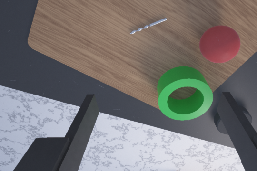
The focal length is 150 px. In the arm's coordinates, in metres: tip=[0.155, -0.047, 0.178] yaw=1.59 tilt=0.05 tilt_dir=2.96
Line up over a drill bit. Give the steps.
Drill bit: at (150, 25)
Where the gripper would land: (152, 24)
Gap right in the image ≈ -0.004 m
Gap up in the image ≈ -0.002 m
Image right, in the arm's axes = (cos(yaw), sin(yaw)) = (cos(1.59), sin(1.59)) = (-0.019, 1.000)
Image up, in the arm's axes = (-sin(yaw), cos(yaw)) = (-1.000, -0.019)
Move = gap right × image right + gap up × image up = -0.004 × (-0.019, 1.000) + (-0.002) × (-1.000, -0.019) = (0.002, -0.004) m
Target = tip + move = (0.155, -0.047) + (0.002, -0.004) = (0.157, -0.051) m
Length of the move = √(0.002² + (-0.004)²) = 0.004 m
Lined up before the move (within 0.02 m)? 0.004 < 0.02, so yes
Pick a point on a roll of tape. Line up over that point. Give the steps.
Roll of tape: at (187, 104)
Where the gripper would land: (152, 24)
Gap right in the image ≈ 0.077 m
Gap up in the image ≈ -0.187 m
Image right, in the arm's axes = (cos(yaw), sin(yaw)) = (cos(1.59), sin(1.59)) = (-0.019, 1.000)
Image up, in the arm's axes = (-sin(yaw), cos(yaw)) = (-1.000, -0.019)
Move = gap right × image right + gap up × image up = 0.077 × (-0.019, 1.000) + (-0.187) × (-1.000, -0.019) = (0.186, 0.081) m
Target = tip + move = (0.155, -0.047) + (0.186, 0.081) = (0.341, 0.034) m
Length of the move = √(0.186² + 0.081²) = 0.203 m
Lined up before the move (within 0.02 m)? 0.203 ≥ 0.02, so no
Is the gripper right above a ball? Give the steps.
Ball: at (220, 44)
Where the gripper would land: (152, 24)
Gap right in the image ≈ 0.106 m
Gap up in the image ≈ -0.021 m
Image right, in the arm's axes = (cos(yaw), sin(yaw)) = (cos(1.59), sin(1.59)) = (-0.019, 1.000)
Image up, in the arm's axes = (-sin(yaw), cos(yaw)) = (-1.000, -0.019)
Move = gap right × image right + gap up × image up = 0.106 × (-0.019, 1.000) + (-0.021) × (-1.000, -0.019) = (0.019, 0.106) m
Target = tip + move = (0.155, -0.047) + (0.019, 0.106) = (0.174, 0.059) m
Length of the move = √(0.019² + 0.106²) = 0.108 m
Lined up (within 0.02 m)? 0.108 ≥ 0.02, so no
